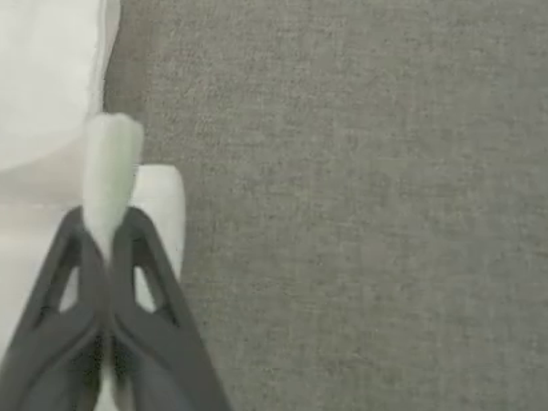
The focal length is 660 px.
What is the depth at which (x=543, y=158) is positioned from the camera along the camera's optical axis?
212mm

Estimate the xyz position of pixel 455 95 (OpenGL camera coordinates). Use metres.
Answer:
(0.055, 0.035, -0.222)

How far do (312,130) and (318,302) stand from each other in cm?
5.5

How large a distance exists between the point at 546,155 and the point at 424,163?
0.112ft

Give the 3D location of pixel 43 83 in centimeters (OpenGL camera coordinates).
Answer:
(-7.4, 3.9, -20.2)

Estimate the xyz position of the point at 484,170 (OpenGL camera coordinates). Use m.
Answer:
(0.059, 0.011, -0.209)

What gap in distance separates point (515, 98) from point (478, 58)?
0.71 inches

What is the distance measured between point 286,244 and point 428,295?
0.038 m

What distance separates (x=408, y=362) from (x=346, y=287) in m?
0.023

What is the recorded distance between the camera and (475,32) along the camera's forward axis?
0.235m

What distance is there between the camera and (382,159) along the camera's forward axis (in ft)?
0.684

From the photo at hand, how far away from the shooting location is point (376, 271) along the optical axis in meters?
0.192

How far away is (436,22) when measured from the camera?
0.778 ft

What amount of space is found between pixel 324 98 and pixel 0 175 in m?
0.105

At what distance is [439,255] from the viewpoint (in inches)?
7.68

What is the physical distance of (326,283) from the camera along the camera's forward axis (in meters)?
0.189

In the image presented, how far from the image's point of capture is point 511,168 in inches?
8.26

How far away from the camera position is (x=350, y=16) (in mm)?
237
